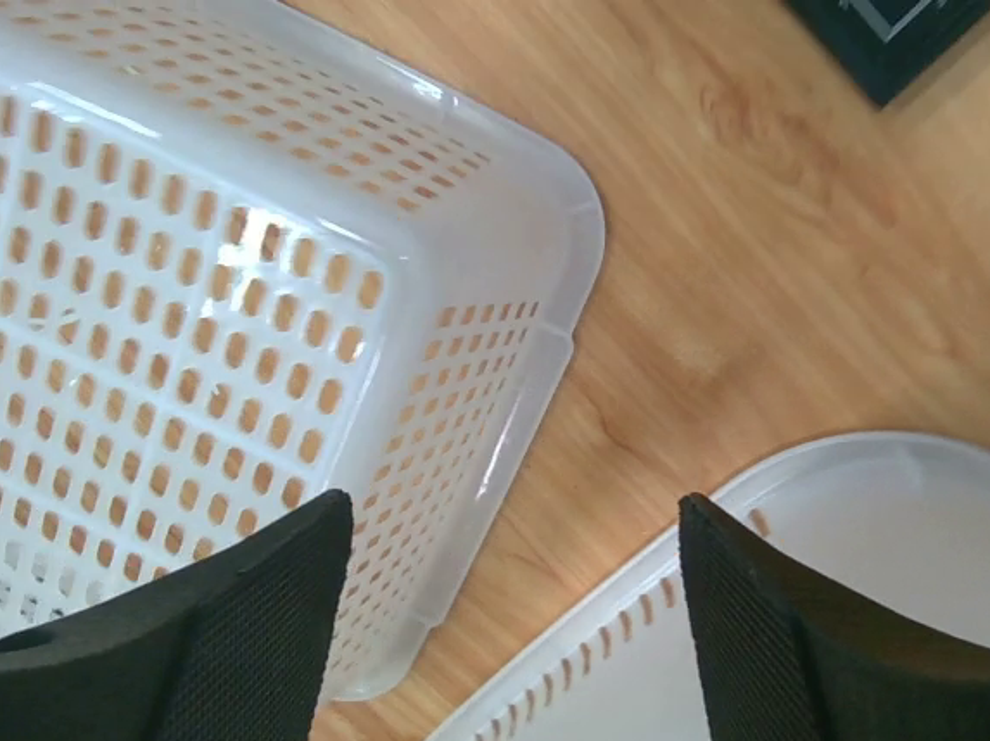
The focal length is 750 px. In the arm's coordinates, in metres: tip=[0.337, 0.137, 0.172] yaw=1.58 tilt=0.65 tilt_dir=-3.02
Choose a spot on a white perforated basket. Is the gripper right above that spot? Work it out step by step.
White perforated basket: pixel (206, 259)
Spot straight below the gripper: (561, 376)
Offset right in the picture ≈ -0.087 m
Offset up in the picture ≈ 0.048 m
Picture right, in the arm's axes = (cos(yaw), sin(yaw)) = (cos(1.58), sin(1.58)) = (-0.009, 1.000)
Picture up, in the arm's axes = (-sin(yaw), cos(yaw)) = (-1.000, -0.009)
Move = offset right × picture right + offset up × picture up = -0.087 × (-0.009, 1.000) + 0.048 × (-1.000, -0.009) = (-0.047, -0.087) m
New position = tip + move = (0.337, 0.137) + (-0.047, -0.087) = (0.290, 0.050) m
Distance to move = √((-0.047)² + (-0.087)²) = 0.099 m
Lined up (within 0.02 m)? 0.099 ≥ 0.02, so no
